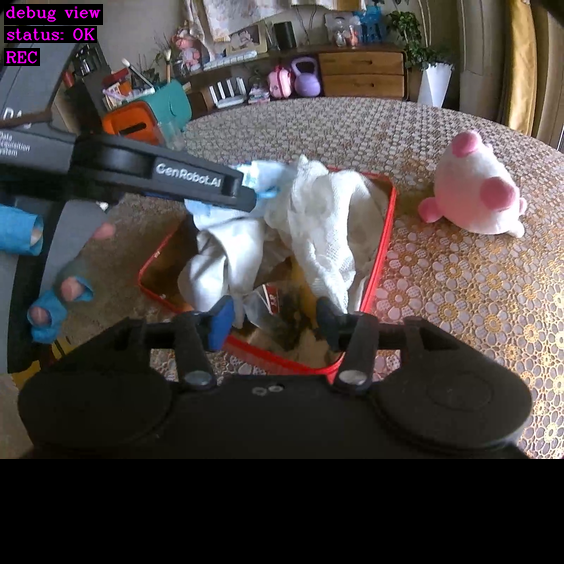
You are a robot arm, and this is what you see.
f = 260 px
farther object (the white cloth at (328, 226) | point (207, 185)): the white cloth at (328, 226)
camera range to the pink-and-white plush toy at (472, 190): 0.190 metres
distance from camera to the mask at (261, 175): 0.213 metres
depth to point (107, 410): 0.039 metres
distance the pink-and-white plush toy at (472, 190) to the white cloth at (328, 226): 0.153 metres
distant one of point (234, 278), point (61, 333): point (61, 333)
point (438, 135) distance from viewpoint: 0.377 metres
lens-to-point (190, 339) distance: 0.075 metres
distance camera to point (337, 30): 1.199 metres
